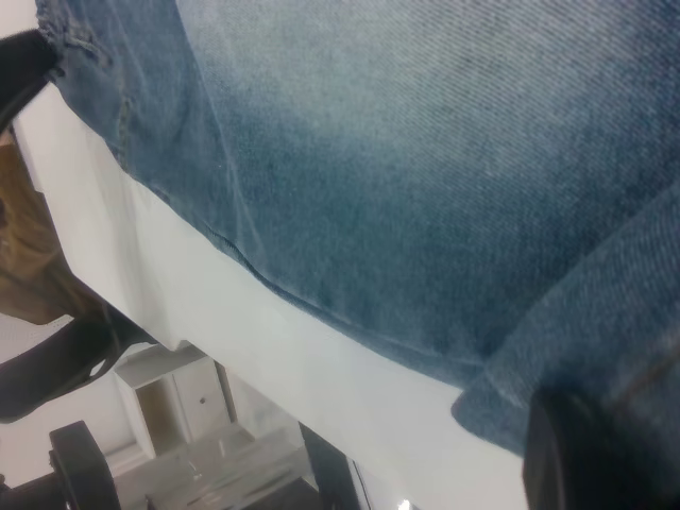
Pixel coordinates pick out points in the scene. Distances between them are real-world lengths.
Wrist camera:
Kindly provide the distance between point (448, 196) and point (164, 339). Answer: 357 millimeters
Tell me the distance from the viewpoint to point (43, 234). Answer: 1422 millimeters
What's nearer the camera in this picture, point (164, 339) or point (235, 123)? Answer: Point (235, 123)
